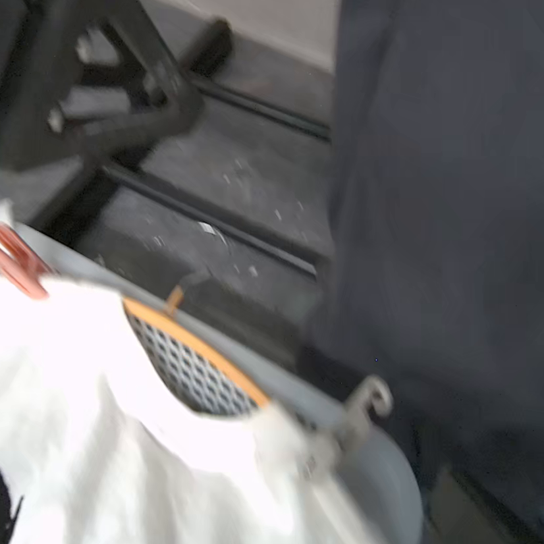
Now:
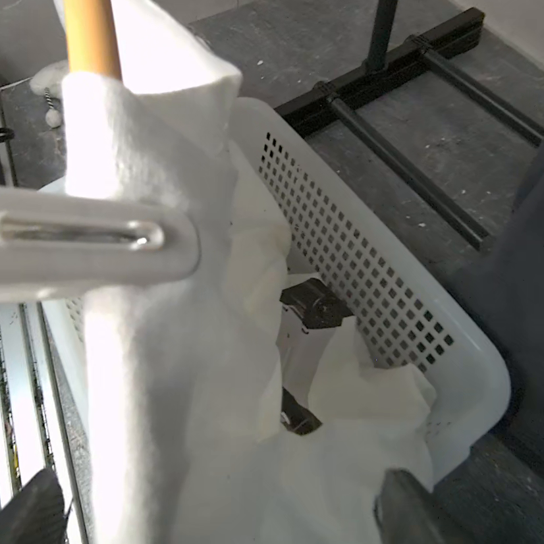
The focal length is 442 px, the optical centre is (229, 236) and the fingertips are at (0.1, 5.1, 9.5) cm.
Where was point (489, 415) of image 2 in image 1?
[414, 514]
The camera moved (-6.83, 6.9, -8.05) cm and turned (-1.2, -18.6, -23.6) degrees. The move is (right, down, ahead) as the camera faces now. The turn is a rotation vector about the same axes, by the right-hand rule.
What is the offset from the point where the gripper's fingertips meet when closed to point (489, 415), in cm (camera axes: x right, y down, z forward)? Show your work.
Match in image 1: (414, 514)
Lens distortion: small
Corrected for the turn = (414, 514) rotated by (1.2, 18.6, 23.6) degrees = (447, 635)
Parallax in y = 635 - 415 = 220 px
Pixels from centre = 635 - 236 = 399 px
Depth = (focal length * move down - pixels from centre * move ahead) / parallax = (442 * 6.9 - 399 * (-8.05)) / 220 = (3049.8 - (-3211.95)) / 220 = 6261.75 / 220 = 28.5 cm
Right of the camera ~ 16.8 cm
Down from the camera ~ 10.8 cm
From the fingertips = (right, down, depth) - fingertips = (16.8, 10.8, 28.5) - (0.1, 5.1, 9.5) = (16.7, 5.7, 19.0) cm
Between the fingers? no
